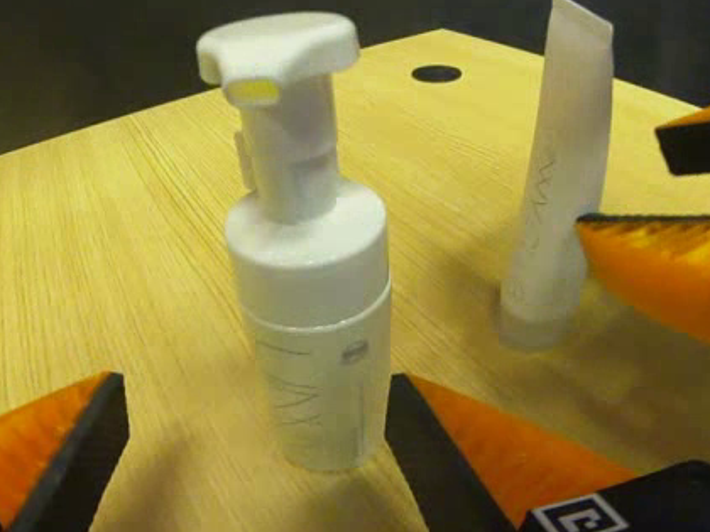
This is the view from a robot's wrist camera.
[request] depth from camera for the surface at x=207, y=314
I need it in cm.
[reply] 30.4 cm
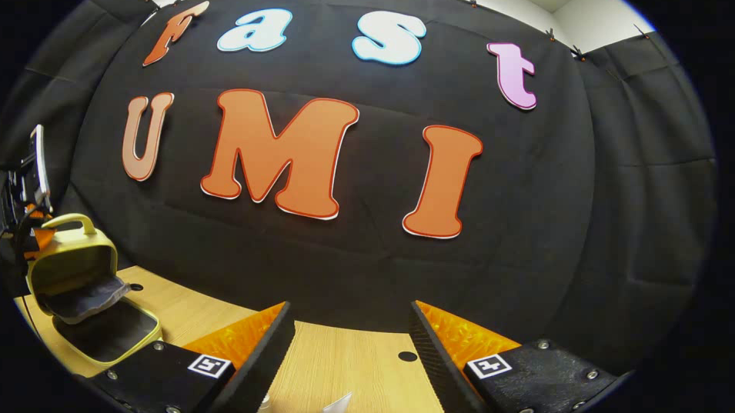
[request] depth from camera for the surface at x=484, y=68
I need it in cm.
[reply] 53.9 cm
